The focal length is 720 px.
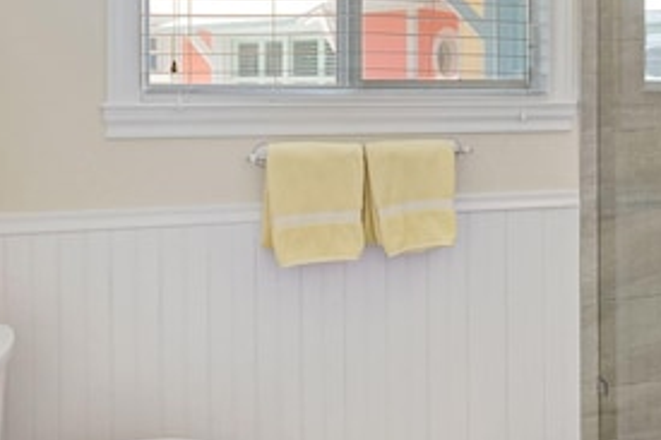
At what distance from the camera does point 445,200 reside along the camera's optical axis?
2129 mm

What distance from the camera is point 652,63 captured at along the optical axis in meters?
2.07

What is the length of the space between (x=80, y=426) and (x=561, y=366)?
144 cm

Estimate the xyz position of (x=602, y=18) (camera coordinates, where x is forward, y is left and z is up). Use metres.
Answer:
(2.19, -0.89, 0.66)

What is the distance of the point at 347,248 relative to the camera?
6.79 feet

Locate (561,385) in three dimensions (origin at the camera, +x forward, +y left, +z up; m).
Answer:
(2.38, -0.76, -0.54)

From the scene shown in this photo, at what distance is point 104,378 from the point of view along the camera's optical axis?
7.03 feet

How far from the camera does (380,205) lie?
2088mm

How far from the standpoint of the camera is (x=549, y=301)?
2328mm

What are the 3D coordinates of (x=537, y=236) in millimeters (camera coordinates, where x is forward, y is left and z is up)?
(2284, -673, -52)

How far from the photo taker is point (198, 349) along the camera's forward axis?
7.12 feet

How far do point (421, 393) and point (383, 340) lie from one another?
211mm

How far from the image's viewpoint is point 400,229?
2.10 m

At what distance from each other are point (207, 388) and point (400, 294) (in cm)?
61

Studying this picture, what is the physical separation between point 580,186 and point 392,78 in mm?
721

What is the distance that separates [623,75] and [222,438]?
1624mm

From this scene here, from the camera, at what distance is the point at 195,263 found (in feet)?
7.00

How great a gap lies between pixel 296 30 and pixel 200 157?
0.46 m
